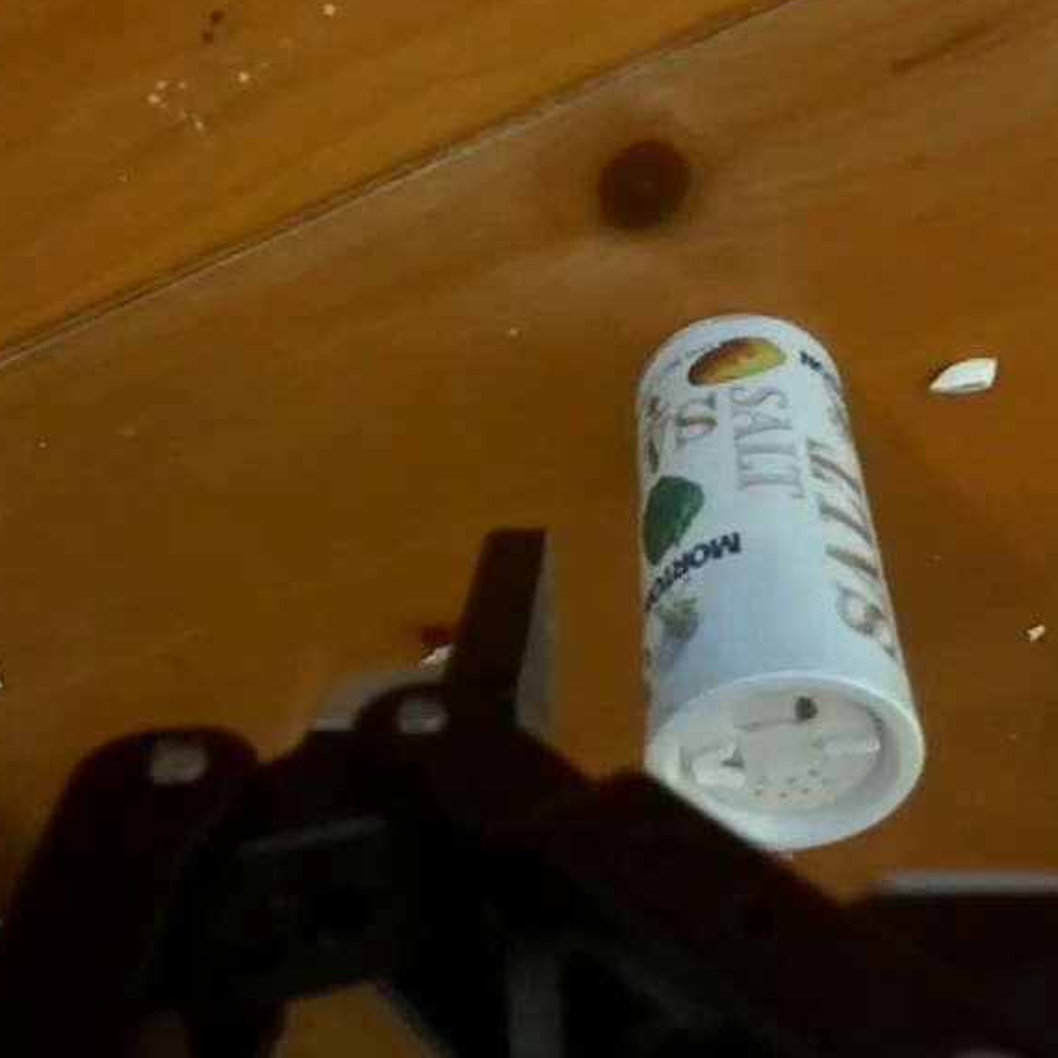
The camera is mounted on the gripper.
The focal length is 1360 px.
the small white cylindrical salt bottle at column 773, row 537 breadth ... 4 centimeters
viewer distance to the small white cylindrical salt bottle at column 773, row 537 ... 21 centimeters
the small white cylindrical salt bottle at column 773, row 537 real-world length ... 10 centimeters
